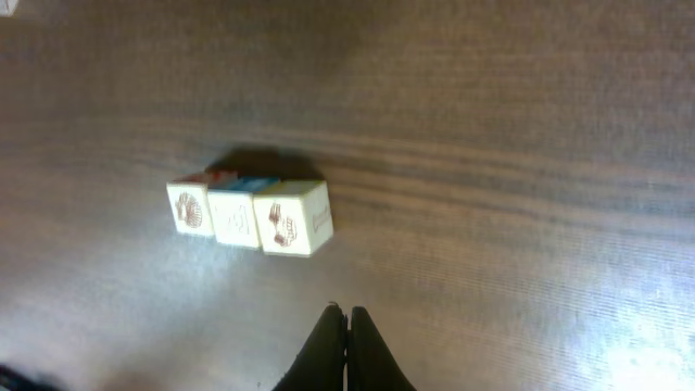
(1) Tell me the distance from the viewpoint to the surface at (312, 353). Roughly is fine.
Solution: The camera is 67 millimetres from the surface at (312, 353).
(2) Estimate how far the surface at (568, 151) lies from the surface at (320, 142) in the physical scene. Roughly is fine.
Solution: Approximately 115 millimetres.
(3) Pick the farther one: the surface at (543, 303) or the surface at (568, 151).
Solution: The surface at (543, 303), by depth.
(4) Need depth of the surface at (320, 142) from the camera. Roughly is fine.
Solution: Roughly 189 millimetres from the viewpoint.
